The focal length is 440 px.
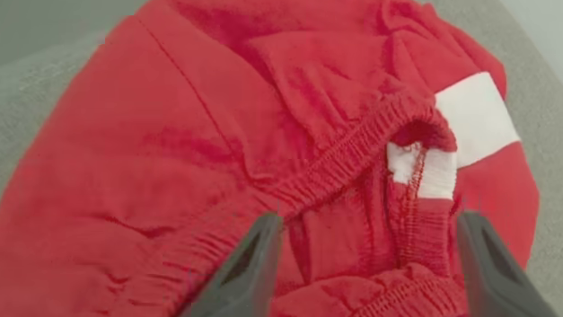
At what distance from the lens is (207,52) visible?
193 mm

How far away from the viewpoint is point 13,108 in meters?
0.187

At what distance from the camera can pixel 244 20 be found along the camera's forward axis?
0.681ft

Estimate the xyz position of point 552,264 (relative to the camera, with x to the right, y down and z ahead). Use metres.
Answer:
(0.164, 0.063, 0.233)

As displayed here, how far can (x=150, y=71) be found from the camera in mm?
181

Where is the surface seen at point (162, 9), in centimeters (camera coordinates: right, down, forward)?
(-4.8, -6.1, 19.9)

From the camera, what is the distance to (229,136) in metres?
0.175

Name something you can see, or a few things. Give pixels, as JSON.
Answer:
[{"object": "crumpled red garment", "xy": [131, 169]}]

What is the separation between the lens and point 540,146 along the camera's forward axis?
0.285 m

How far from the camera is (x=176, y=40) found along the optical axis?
0.193 metres

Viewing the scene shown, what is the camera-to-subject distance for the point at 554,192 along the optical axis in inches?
10.51
